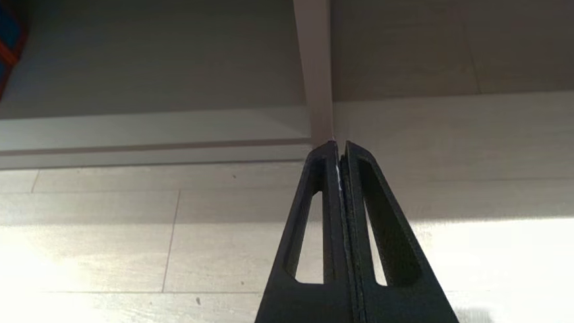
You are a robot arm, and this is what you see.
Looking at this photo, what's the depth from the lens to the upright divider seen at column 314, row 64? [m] 0.602 m.
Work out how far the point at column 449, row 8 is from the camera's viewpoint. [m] 0.962 m.
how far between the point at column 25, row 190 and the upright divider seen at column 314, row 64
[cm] 64.4 cm.
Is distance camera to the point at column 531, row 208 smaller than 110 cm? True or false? True.
